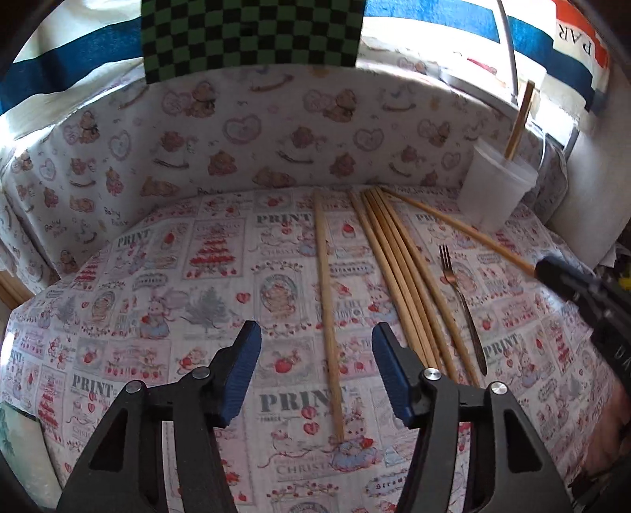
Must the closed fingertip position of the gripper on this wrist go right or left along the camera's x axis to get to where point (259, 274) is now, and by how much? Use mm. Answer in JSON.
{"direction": "left", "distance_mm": 43}

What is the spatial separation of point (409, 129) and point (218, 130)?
0.668ft

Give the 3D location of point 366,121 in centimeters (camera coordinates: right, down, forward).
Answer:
(5.4, -14.6, 21.6)

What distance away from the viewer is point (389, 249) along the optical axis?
21.3cm

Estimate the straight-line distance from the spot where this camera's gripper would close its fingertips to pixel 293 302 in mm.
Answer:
49

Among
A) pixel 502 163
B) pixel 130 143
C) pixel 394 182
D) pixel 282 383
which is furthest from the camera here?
pixel 394 182

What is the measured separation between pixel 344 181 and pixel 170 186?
0.200 m

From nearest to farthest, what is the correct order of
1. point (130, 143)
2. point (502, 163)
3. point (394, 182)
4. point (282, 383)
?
1. point (282, 383)
2. point (130, 143)
3. point (502, 163)
4. point (394, 182)

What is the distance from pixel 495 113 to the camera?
208mm

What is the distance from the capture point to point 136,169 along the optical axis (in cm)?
18.8

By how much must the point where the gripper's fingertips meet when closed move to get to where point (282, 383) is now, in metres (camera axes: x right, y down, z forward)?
(-0.019, 0.040, 0.007)

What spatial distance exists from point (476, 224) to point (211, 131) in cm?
32.9

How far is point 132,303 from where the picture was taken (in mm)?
162

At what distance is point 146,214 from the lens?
230 mm

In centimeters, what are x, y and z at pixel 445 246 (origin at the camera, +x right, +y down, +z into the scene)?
(13.8, -1.8, 22.9)

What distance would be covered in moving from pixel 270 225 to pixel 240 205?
0.149 feet

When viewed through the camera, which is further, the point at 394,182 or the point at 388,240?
the point at 394,182

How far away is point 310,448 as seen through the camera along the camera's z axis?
4.41 inches

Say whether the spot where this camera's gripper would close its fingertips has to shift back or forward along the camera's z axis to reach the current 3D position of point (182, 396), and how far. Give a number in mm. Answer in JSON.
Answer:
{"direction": "back", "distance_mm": 70}

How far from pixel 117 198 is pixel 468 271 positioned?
390 millimetres

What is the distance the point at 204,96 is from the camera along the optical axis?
160 mm

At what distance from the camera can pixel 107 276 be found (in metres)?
0.187

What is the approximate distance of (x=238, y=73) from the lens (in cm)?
15.3

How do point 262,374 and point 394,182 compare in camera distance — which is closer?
point 262,374

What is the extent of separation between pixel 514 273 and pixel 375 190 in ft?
0.663

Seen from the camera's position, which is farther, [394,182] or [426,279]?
[394,182]

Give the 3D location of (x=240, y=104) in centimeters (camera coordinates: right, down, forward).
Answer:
(-6.6, -14.3, 17.7)
